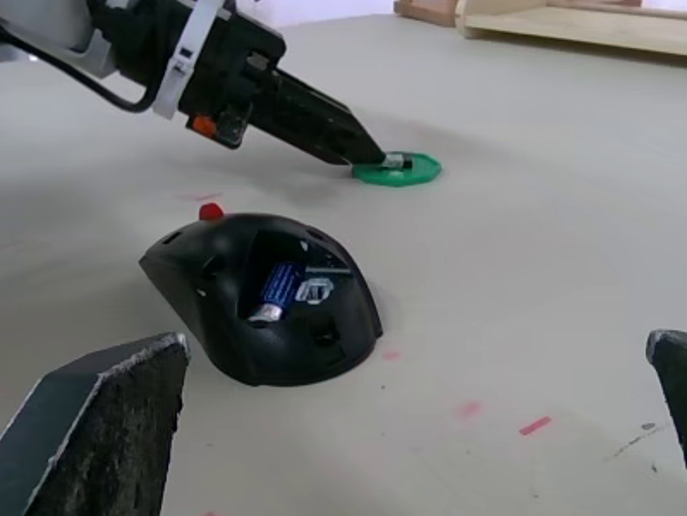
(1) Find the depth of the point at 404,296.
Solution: 25.8 centimetres.
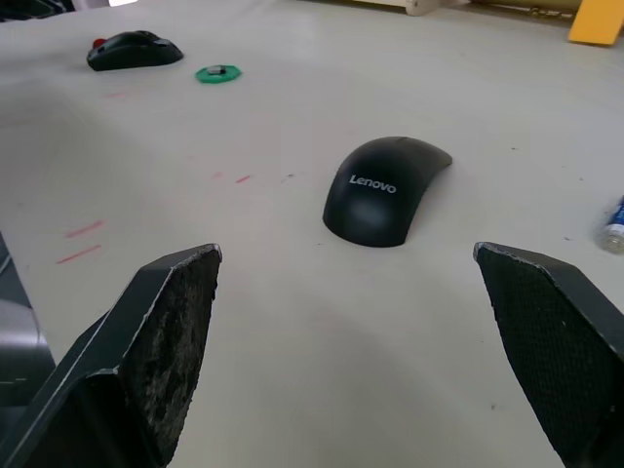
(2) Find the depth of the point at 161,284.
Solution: 6.9 centimetres.
